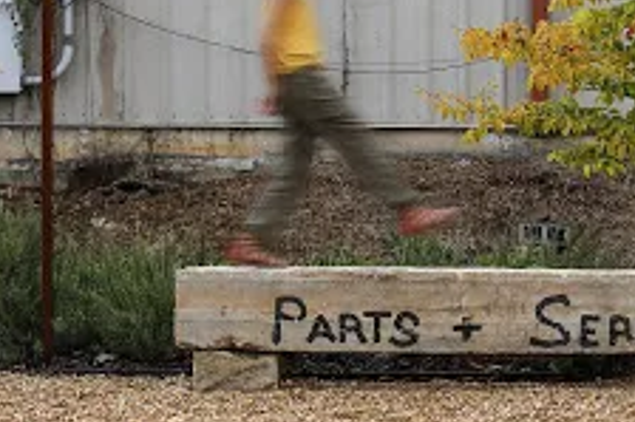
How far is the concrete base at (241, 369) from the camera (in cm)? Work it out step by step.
Edges: (192, 371), (280, 371)
True size ~ 32.6 cm
Apparent size = 280 - 192 = 88 px
Focal length ~ 1800 px
Depth = focal length * true size / apparent size = 1800 * 32.6 / 88 = 666.8 cm
